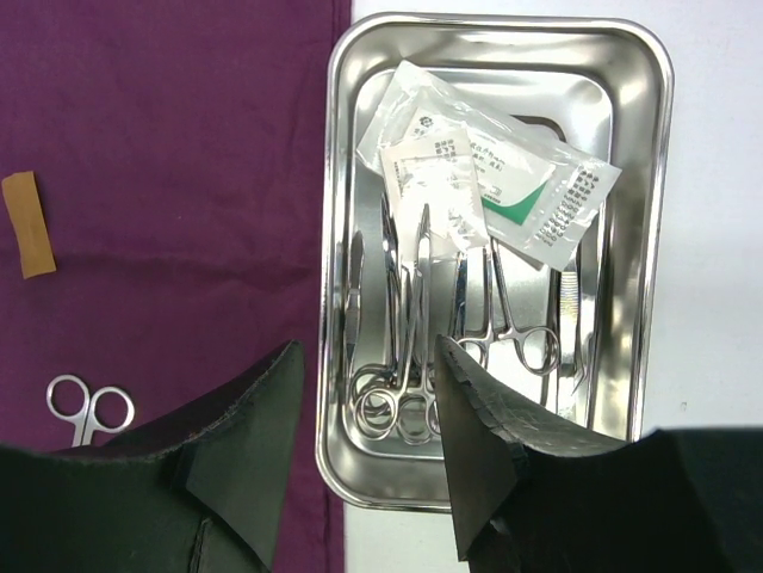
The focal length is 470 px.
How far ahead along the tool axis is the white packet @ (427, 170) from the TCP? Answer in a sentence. The remaining forward travel before the fingers are even with the white packet @ (427, 170) is 13.2 cm.
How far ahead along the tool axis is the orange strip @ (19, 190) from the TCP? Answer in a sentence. The remaining forward travel before the fingers are even with the orange strip @ (19, 190) is 13.7 cm.
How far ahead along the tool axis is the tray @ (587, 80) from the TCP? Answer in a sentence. The remaining forward travel before the fingers are even with the tray @ (587, 80) is 17.1 cm.
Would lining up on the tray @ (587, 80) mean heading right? Yes
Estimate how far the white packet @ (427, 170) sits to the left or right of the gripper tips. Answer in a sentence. Relative to the jaws, the side-to-side position of the white packet @ (427, 170) is 2.9 cm right.
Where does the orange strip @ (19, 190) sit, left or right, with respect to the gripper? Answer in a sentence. The orange strip @ (19, 190) lies to the gripper's left.
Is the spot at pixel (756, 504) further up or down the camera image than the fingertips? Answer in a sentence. In the camera image, the spot at pixel (756, 504) appears further down.
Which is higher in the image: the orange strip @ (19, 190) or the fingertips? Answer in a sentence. In the image, the orange strip @ (19, 190) appears higher than the fingertips.
